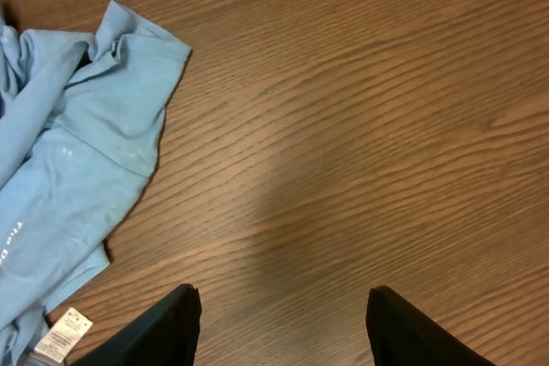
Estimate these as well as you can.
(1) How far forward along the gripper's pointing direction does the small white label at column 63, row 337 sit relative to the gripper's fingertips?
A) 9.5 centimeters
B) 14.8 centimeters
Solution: B) 14.8 centimeters
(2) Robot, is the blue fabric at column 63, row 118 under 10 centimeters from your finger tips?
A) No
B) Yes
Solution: A) No
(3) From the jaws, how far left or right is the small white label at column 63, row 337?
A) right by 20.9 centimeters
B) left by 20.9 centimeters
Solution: B) left by 20.9 centimeters
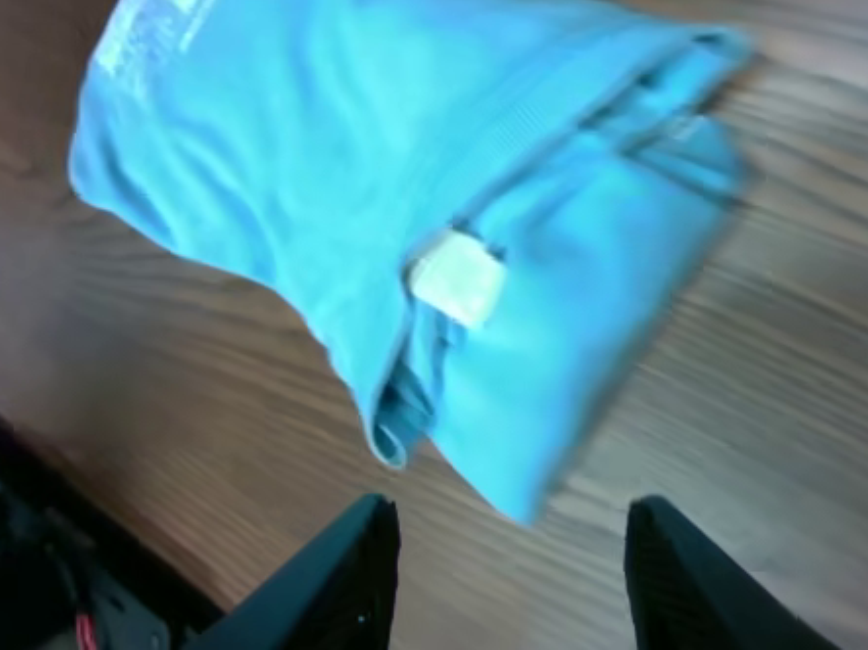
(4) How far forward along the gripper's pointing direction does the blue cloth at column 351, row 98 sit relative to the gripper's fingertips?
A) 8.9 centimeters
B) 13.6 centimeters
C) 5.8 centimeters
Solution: B) 13.6 centimeters
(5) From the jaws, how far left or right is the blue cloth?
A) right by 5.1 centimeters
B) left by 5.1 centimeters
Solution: B) left by 5.1 centimeters
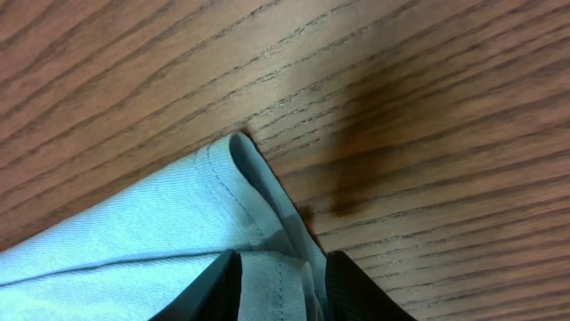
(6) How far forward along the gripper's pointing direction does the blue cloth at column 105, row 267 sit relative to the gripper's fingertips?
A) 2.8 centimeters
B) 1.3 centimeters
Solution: A) 2.8 centimeters
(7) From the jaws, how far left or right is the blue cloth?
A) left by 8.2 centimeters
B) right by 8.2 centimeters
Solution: A) left by 8.2 centimeters
